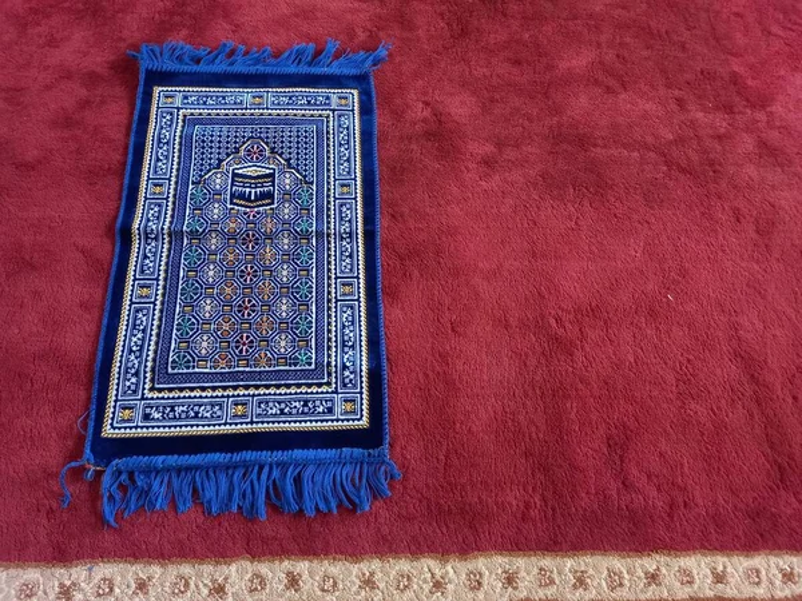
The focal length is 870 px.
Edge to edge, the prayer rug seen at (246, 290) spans 43 cm.
